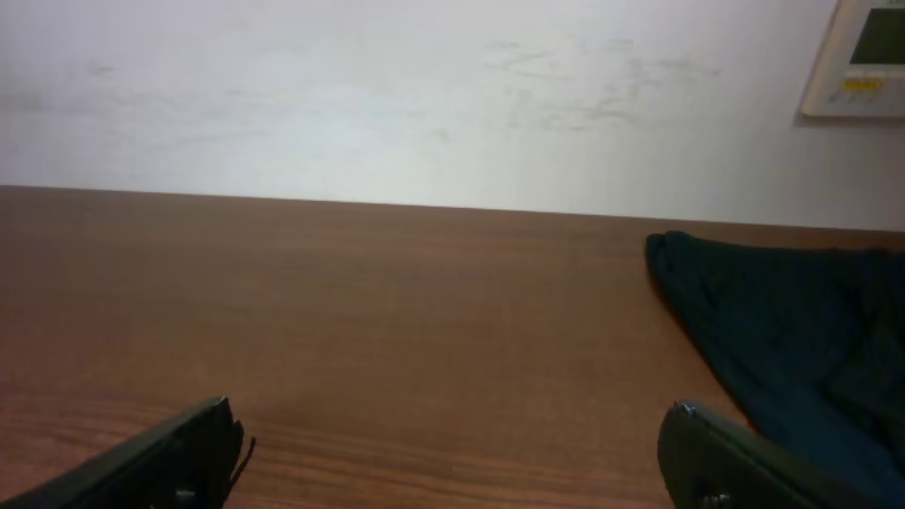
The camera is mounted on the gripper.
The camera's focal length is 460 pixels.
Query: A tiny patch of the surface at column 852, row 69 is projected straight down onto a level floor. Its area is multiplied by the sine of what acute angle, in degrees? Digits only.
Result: 2
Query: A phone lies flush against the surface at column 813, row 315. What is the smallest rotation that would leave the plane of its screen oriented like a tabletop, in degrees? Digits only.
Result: 3
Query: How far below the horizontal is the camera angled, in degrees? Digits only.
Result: 29
